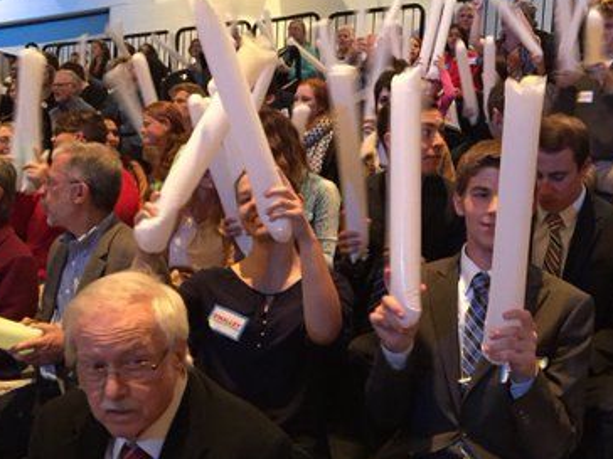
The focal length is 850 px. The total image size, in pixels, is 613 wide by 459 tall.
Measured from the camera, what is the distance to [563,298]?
2134 mm

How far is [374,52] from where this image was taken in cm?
388

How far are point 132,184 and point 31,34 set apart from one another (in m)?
11.9

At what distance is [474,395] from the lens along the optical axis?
210 centimetres

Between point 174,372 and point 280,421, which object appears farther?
point 280,421

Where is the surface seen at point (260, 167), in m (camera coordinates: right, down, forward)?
(-0.09, -0.12, 1.68)

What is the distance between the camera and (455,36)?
672cm

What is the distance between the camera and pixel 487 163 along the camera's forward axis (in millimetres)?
2115

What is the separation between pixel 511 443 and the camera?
2067 millimetres

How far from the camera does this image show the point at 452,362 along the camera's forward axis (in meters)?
2.15

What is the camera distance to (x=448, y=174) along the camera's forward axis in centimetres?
367

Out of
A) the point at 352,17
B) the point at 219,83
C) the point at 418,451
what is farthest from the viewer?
the point at 352,17

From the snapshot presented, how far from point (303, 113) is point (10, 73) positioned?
6669 mm

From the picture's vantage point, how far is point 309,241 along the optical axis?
2094 mm

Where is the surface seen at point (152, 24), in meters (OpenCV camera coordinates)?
(-2.31, -3.08, 12.78)

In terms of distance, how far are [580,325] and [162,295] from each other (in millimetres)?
1067

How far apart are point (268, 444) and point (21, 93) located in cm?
180

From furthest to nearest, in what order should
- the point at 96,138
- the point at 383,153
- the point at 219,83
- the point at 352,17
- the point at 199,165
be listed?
1. the point at 352,17
2. the point at 96,138
3. the point at 383,153
4. the point at 199,165
5. the point at 219,83

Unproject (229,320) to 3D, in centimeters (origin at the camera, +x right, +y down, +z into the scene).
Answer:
(-21, 25, 235)

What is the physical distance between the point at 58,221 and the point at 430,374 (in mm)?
1455

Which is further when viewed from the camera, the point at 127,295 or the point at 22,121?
the point at 22,121

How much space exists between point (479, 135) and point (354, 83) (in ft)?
10.7

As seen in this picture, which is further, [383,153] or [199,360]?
[383,153]
